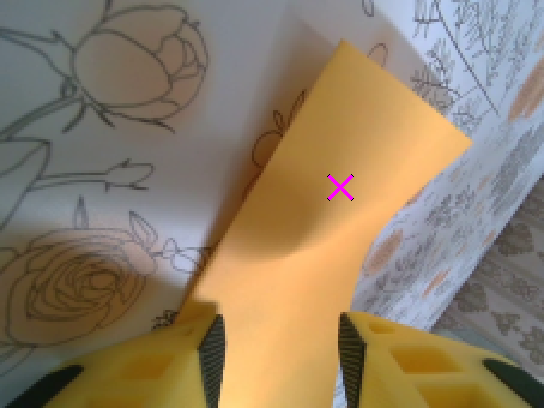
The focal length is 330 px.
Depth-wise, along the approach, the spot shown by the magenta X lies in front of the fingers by 1.5 cm.
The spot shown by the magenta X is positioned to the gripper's right.
